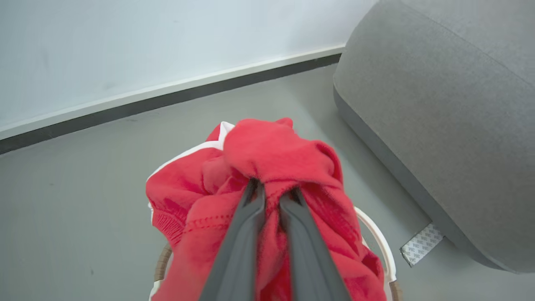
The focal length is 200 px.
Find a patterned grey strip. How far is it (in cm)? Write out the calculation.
Location: (422, 250)
Opposite edges: (414, 236), (428, 252)
Size in the image = √((428 − 414)² + (252 − 236)²) = 21 px
Physical size ≈ 4.4 cm
Depth = focal length × physical size ÷ size in the image = 200 × 4.4 ÷ 21 = 41.9 cm
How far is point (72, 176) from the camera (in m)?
0.46
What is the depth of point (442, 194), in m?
0.37
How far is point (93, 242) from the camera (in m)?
0.39
